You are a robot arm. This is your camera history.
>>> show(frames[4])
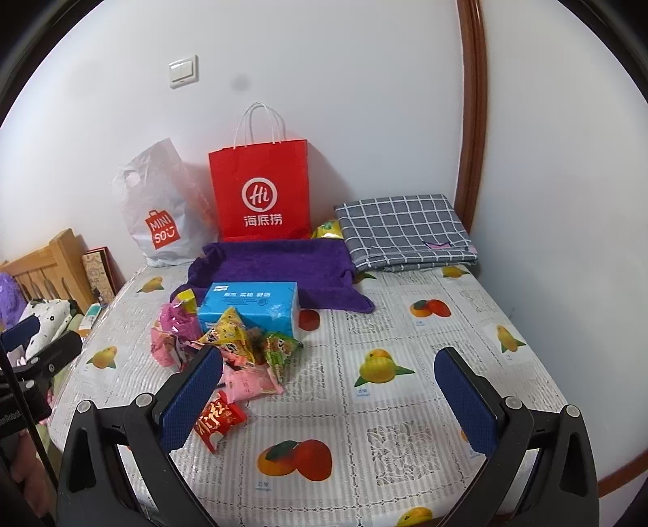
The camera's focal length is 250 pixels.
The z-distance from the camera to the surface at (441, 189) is 67.7 cm.
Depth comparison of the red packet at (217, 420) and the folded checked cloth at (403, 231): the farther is the folded checked cloth.
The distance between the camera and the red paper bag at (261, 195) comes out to 54.4 cm.
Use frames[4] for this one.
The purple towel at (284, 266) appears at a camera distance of 56.0 cm.
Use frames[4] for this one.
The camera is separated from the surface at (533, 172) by 39.5 cm.
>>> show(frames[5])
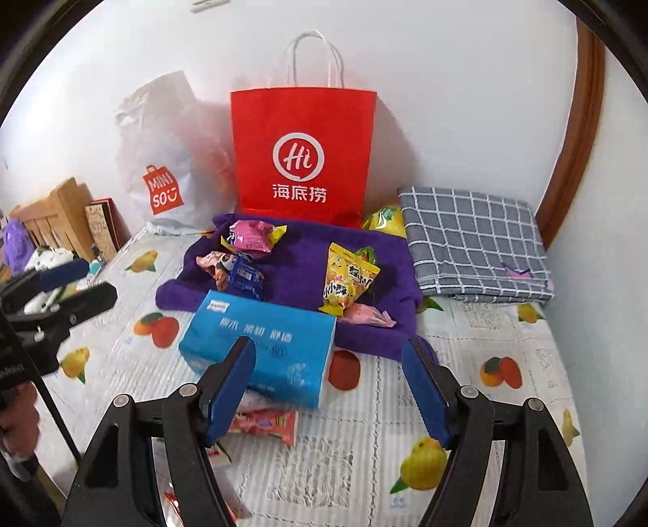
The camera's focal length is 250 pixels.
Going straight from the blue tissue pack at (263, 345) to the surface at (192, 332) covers 8.1 cm.
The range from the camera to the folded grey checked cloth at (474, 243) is 41.1 cm.
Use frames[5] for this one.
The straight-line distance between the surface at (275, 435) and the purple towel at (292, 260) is 27.3 cm.
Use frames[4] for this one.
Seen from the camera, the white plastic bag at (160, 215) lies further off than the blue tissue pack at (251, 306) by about 14.0 cm.
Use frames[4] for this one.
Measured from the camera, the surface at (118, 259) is 70.1 cm away.
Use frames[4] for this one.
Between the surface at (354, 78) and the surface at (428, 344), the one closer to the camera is the surface at (428, 344).
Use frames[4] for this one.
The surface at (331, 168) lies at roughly 62.9 cm from the camera.
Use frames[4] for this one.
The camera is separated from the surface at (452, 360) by 8.9 cm.
